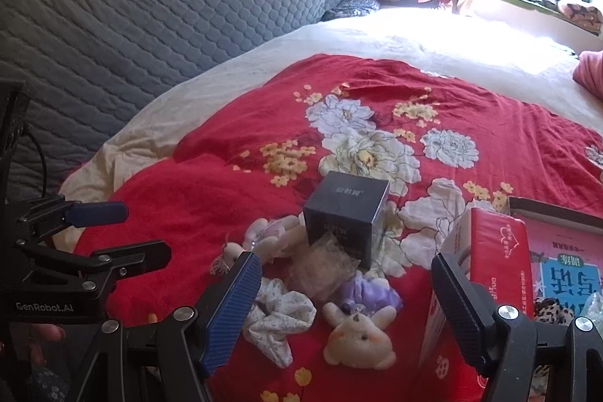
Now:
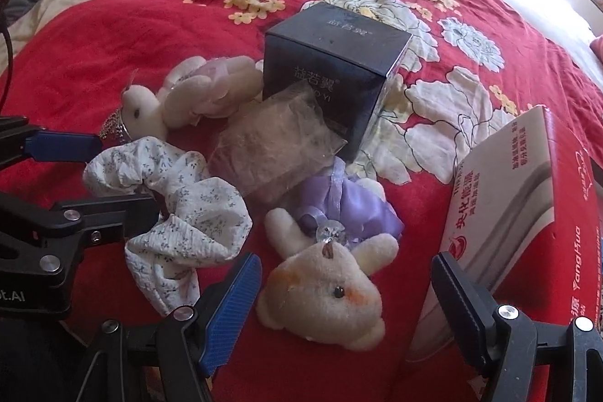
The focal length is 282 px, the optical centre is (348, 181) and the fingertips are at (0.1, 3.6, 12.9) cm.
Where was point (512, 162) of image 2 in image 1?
[454, 249]
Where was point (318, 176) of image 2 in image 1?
[348, 281]
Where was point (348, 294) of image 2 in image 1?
[369, 337]
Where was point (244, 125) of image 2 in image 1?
[303, 262]
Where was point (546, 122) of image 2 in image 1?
[472, 219]
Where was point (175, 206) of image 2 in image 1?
[274, 307]
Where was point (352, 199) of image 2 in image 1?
[367, 291]
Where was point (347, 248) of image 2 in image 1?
[367, 316]
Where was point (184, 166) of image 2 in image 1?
[273, 287]
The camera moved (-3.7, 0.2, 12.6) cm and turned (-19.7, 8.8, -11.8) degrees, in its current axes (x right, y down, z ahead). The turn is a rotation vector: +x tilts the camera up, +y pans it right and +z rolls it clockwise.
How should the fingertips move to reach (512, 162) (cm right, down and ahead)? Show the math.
In image 1: (454, 249)
Lens distortion: too large to triangulate
Estimated depth ≈ 13.5 cm
Right of the camera ≈ 8.9 cm
Down from the camera ≈ -1.1 cm
Offset = (right, down, depth) - fingertips = (8.9, -1.1, 13.5) - (0.1, 3.6, 12.9) = (8.8, -4.7, 0.6) cm
Is that point where the fingertips would close? no
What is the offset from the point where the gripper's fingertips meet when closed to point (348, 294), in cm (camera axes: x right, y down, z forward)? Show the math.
In image 1: (369, 337)
Lens distortion: too large to triangulate
Estimated depth ≈ 11.5 cm
Right of the camera ≈ 0.0 cm
Down from the camera ≈ 4.9 cm
Offset = (right, down, depth) - fingertips = (0.0, 4.9, 11.5) - (0.1, 3.6, 12.9) = (-0.1, 1.3, -1.4) cm
Is that point where the fingertips would close? yes
